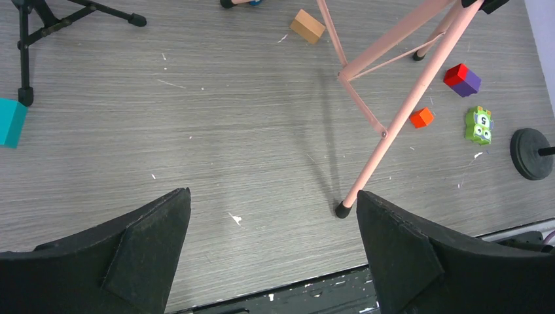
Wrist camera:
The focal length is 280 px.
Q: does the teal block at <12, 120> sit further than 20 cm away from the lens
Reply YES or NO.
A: YES
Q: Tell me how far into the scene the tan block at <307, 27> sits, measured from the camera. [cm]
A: The distance from the camera to the tan block at <307, 27> is 44.9 cm.
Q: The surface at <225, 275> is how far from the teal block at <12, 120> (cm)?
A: The straight-line distance between the teal block at <12, 120> and the surface at <225, 275> is 30.4 cm.
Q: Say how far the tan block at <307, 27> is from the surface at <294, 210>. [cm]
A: The tan block at <307, 27> and the surface at <294, 210> are 28.9 cm apart.
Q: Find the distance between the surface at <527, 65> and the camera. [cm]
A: From the lens, the surface at <527, 65> is about 66.4 cm away.
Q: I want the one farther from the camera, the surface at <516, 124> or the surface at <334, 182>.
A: Of the two, the surface at <516, 124> and the surface at <334, 182>, the farther is the surface at <516, 124>.
